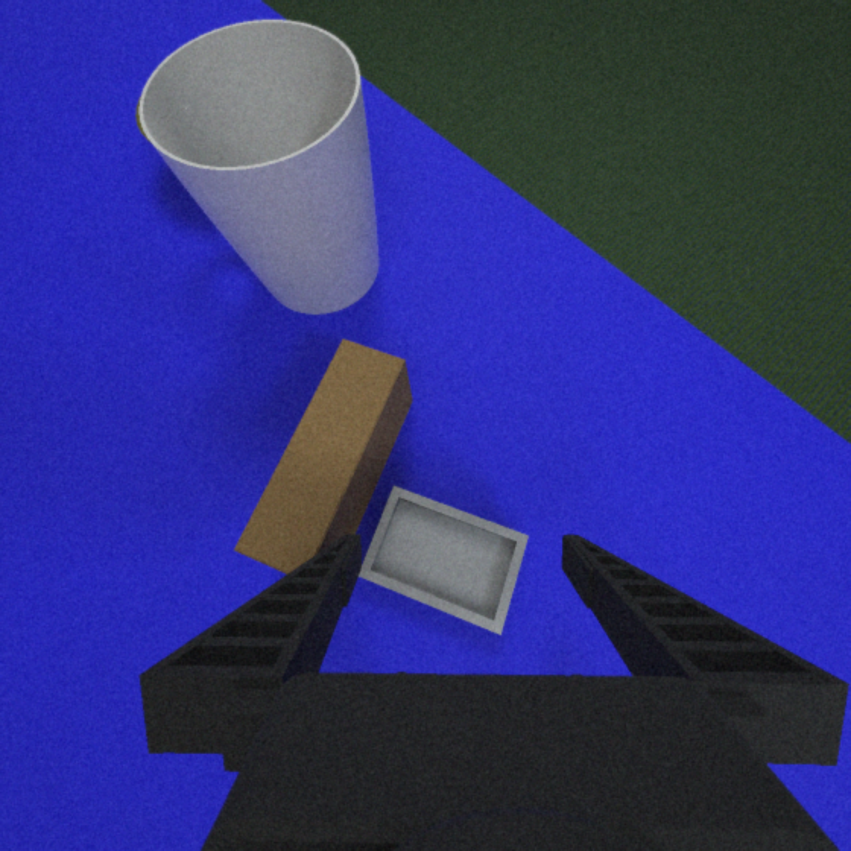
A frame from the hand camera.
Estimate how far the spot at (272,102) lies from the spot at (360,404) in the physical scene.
About 173 mm.
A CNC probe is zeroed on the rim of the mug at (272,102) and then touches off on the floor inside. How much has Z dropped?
About 100 mm.
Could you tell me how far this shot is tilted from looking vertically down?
About 19°.
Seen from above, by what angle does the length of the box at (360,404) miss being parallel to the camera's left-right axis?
About 68°.
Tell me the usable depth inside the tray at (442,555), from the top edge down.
About 8 mm.
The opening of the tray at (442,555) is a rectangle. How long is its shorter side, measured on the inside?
About 37 mm.
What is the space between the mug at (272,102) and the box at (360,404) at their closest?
About 50 mm.
